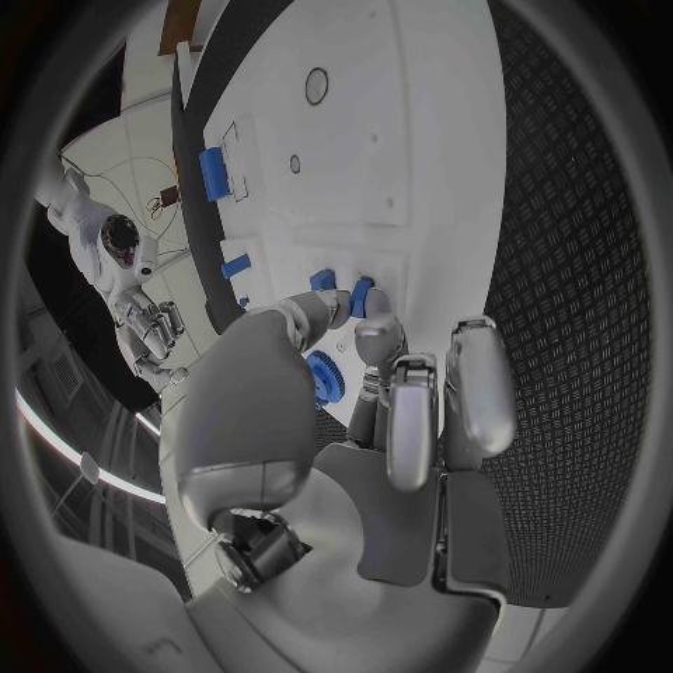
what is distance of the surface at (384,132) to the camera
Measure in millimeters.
I'd estimate 73 millimeters.

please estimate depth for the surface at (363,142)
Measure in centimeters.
That's 8 centimeters.

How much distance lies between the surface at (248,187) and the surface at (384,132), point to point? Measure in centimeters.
14 centimeters or so.

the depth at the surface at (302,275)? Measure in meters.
Estimated at 0.17 meters.

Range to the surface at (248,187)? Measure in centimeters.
Approximately 15 centimeters.

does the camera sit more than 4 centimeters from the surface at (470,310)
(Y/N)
Y

